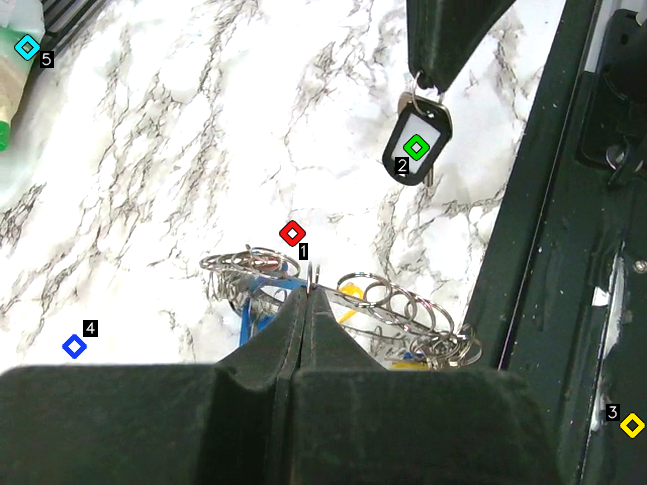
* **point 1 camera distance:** 33 centimeters
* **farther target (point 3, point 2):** point 3
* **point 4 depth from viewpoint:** 30 centimeters
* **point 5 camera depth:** 37 centimeters
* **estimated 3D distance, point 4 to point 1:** 19 centimeters
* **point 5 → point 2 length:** 40 centimeters
